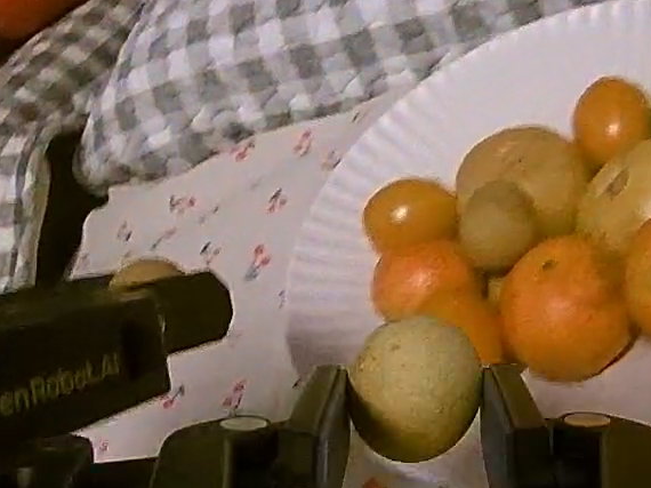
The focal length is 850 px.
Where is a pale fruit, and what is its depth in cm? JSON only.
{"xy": [417, 400], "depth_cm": 13.0}
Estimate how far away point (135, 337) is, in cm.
13.5
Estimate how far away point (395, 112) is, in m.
0.354
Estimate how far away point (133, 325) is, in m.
0.135
